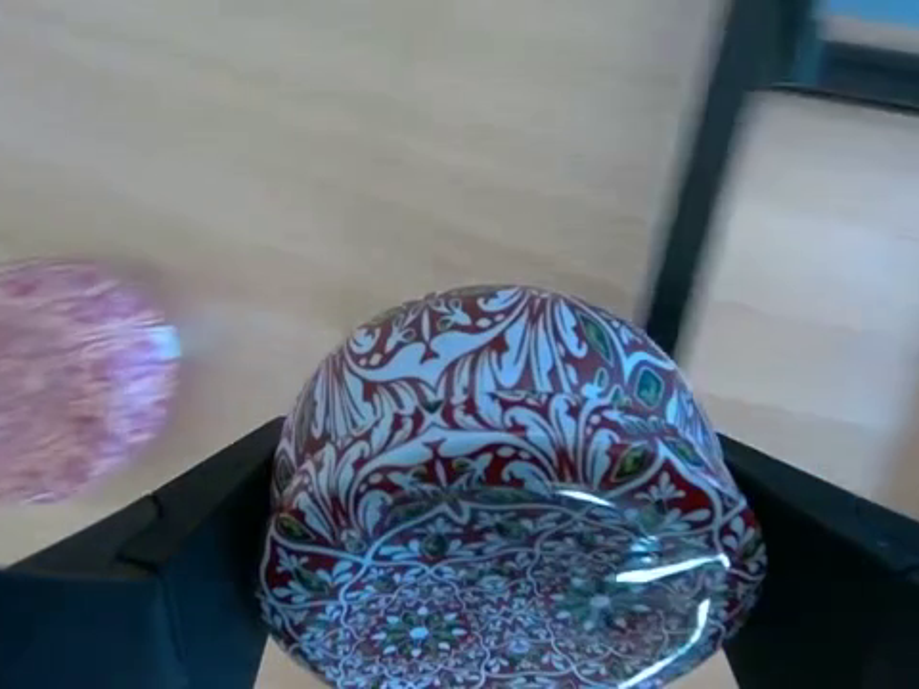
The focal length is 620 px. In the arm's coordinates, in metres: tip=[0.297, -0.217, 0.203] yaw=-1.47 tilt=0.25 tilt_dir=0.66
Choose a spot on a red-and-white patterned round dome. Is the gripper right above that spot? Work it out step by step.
Red-and-white patterned round dome: at (500, 479)
Where the gripper would land: (489, 445)
Gap right in the picture ~ 0.002 m
Gap up in the picture ~ 0.010 m, after correcting for the viewing angle (in raw pixels, the point is below the landing spot)
Picture right, in the arm's axes = (cos(yaw), sin(yaw)) = (cos(-1.47), sin(-1.47)) = (0.101, -0.995)
Picture up, in the arm's axes = (-sin(yaw), cos(yaw)) = (0.995, 0.101)
Move = gap right * picture right + gap up * picture up = 0.002 * (0.101, -0.995) + 0.010 * (0.995, 0.101) = (0.010, -0.001) m
Target = tip + move = (0.297, -0.217) + (0.010, -0.001) = (0.307, -0.218) m
Length of the move = sqrt(0.010**2 + (-0.001)**2) = 0.010 m
Lined up (within 0.02 m)? 0.010 < 0.02, so yes
